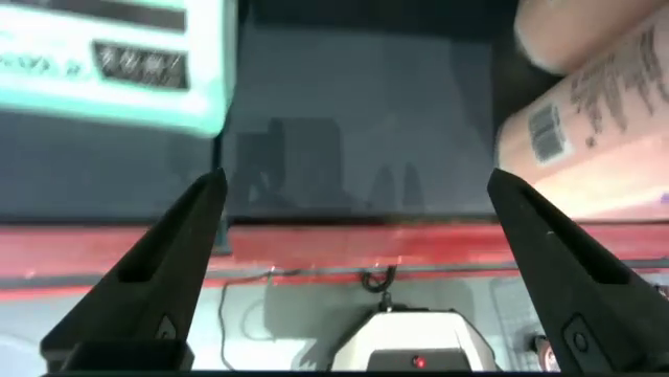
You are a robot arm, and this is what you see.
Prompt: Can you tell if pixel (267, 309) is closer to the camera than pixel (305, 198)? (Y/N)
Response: N

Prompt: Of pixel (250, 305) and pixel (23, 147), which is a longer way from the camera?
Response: pixel (250, 305)

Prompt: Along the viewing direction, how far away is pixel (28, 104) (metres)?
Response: 0.181 m

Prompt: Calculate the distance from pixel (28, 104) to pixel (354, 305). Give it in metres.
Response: 0.981 m

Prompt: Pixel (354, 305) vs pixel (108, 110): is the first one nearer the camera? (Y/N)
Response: N

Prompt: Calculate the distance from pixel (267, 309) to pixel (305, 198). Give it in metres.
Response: 0.895 m

